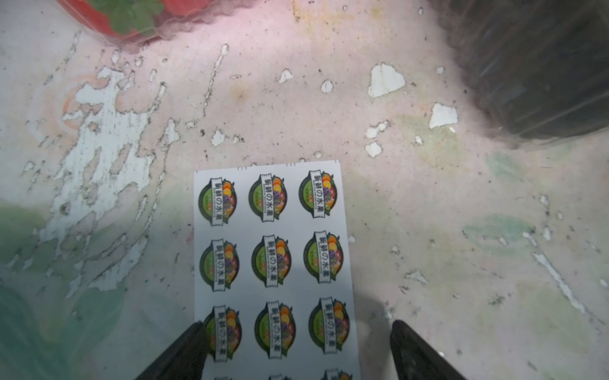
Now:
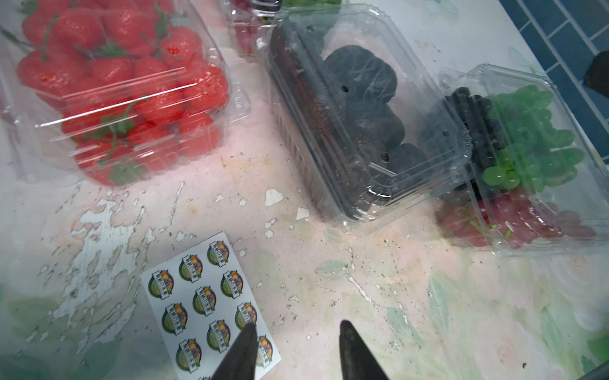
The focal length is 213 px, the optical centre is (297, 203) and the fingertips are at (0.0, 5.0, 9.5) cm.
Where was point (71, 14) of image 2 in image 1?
out of view
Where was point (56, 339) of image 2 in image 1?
[42, 272]
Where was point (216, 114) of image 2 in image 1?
out of view
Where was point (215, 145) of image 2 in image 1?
out of view
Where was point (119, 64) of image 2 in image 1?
out of view
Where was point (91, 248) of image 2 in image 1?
[88, 143]
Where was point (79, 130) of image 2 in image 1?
out of view
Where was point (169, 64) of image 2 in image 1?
out of view
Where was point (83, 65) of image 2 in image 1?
out of view
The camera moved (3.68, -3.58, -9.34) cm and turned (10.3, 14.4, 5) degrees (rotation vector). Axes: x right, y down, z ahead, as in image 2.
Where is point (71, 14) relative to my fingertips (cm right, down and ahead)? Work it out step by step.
Match in image 1: out of view, so can't triangulate
Estimated depth ~ 14.7 cm
Right of the camera ~ -15.5 cm
Down from the camera ~ -12.3 cm
Offset = (right, down, depth) - fingertips = (-15.5, -12.3, 14.7) - (0.0, 5.0, 9.5) = (-15.5, -17.3, 5.2) cm
Would closing now pinch that exact spot? no
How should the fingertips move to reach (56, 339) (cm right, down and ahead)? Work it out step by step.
Match in image 1: (42, 272)
Lens distortion: small
With the camera's turn undone = (42, 272) rotated by (-10.3, -14.4, -5) degrees = (-191, 411)
Parallax in x = -191 - 56 = -247 px
Pixels from centre = -191 - 297 = -488 px
Depth = (focal length * move right - pixels from centre * move ahead) / parallax = (213 * 3.68 - (-488) * (-9.34)) / (-247) = (783.84 - 4557.92) / (-247) = -3774.08 / (-247) = 15.3 cm
Right of the camera ~ -17.4 cm
Down from the camera ~ 9.1 cm
Offset = (right, down, depth) - fingertips = (-17.4, 9.1, 15.3) - (0.0, 5.0, 9.5) = (-17.4, 4.1, 5.8) cm
Would closing now pinch that exact spot? no
